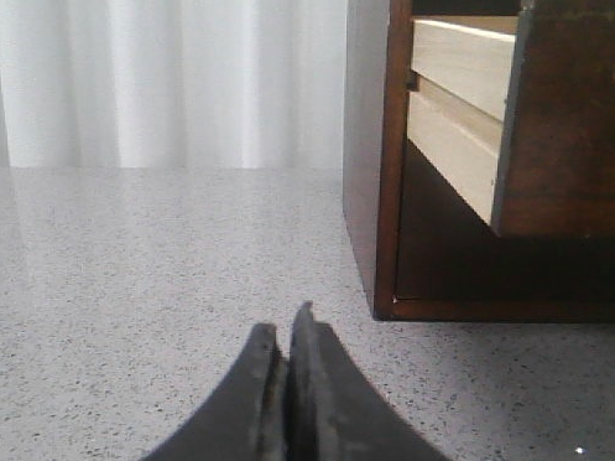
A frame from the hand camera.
the spot at pixel (246, 112) depth: 77.4 centimetres
depth separation the spot at pixel (478, 368) to the spot at pixel (145, 306): 6.9 centimetres
the spot at pixel (194, 373) distance to camera: 31.7 centimetres
lens-to-spot at pixel (83, 14) distance: 72.4 centimetres
the spot at pixel (399, 89) distance from viewpoint: 33.4 centimetres
